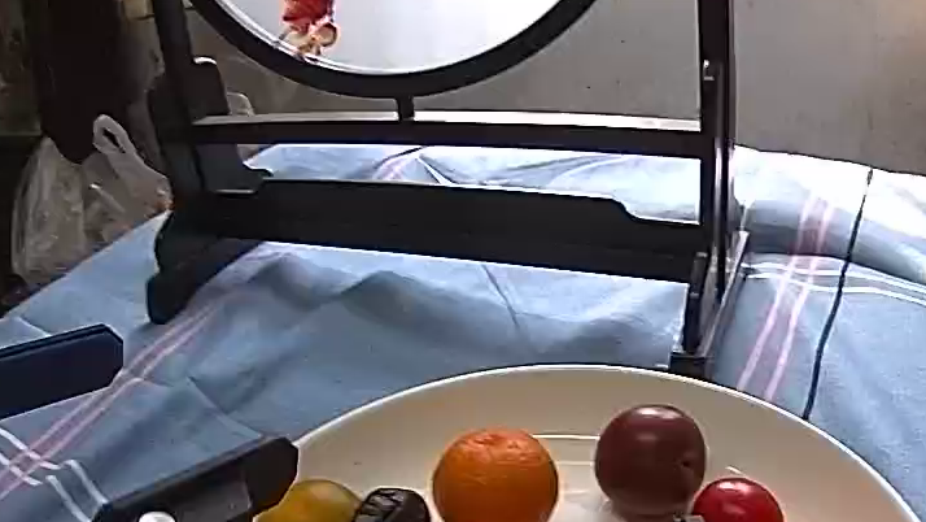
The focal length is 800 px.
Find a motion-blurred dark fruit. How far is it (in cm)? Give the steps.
Position in the image: (654, 451)
Edges: (594, 466), (706, 466)
Span in pixels = 706 - 594 = 112 px
True span: about 4.1 cm
Depth = focal length * true span / span in pixels = 800 * 4.1 / 112 = 29.3 cm
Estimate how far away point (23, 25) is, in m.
1.287
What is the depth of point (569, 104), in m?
1.142
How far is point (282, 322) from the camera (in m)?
0.443
